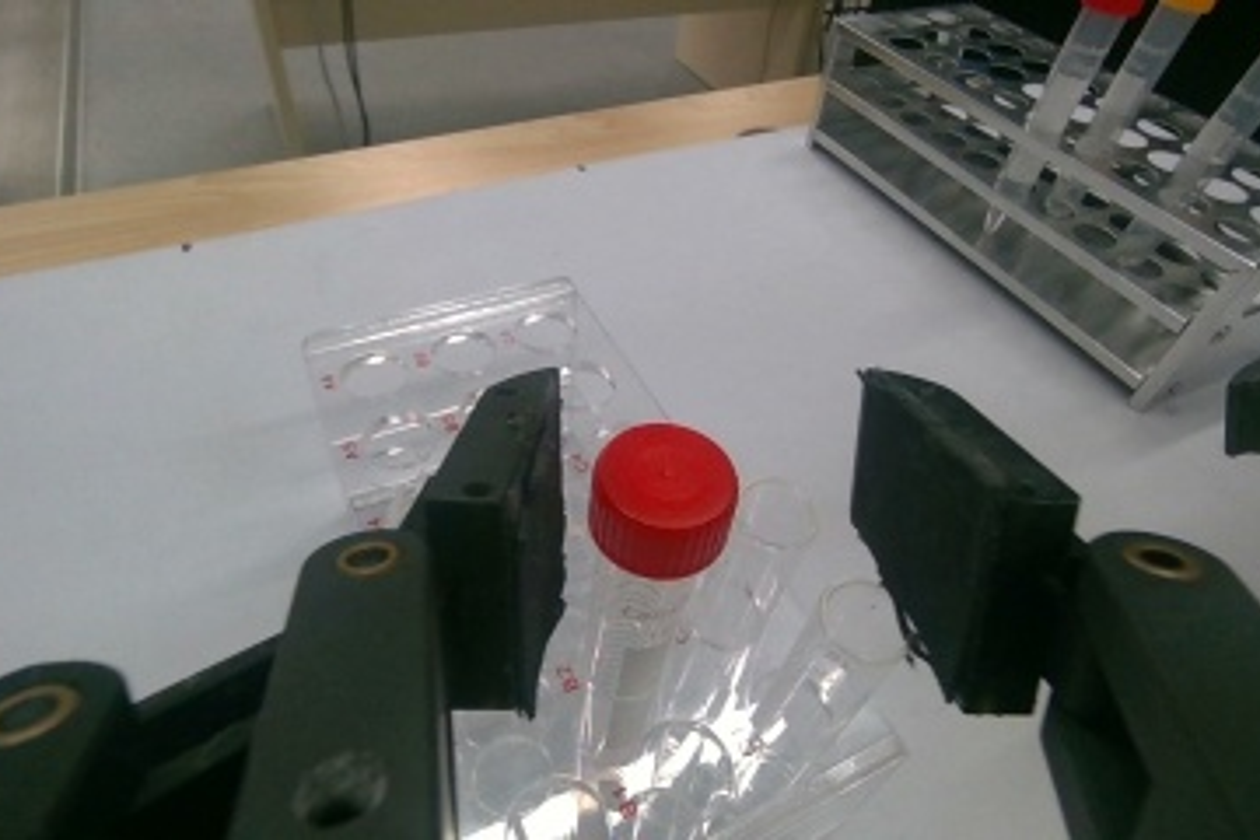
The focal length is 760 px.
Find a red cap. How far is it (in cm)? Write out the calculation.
Location: (663, 512)
Opposite edges: (642, 576), (680, 427)
Span in pixels = sqrt((680 - 642)**2 + (576 - 427)**2) = 154 px
Real span ~ 2.2 cm
Distance from the camera = focal length * real span / span in pixels = 760 * 2.2 / 154 = 10.9 cm
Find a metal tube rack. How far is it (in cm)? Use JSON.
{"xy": [1188, 288], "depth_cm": 29.0}
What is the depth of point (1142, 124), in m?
0.337
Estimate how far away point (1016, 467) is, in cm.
7.6
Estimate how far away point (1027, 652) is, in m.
0.076
